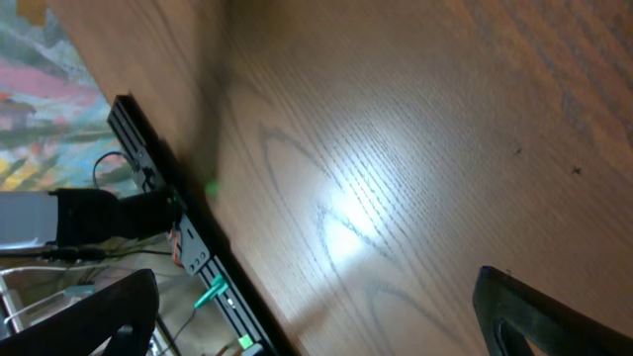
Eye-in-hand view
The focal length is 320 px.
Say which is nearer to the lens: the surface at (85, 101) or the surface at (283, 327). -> surface at (283, 327)
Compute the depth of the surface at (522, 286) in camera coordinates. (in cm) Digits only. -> 7.8
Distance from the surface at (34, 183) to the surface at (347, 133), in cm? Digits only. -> 125.0
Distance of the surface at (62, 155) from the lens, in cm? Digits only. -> 105.6
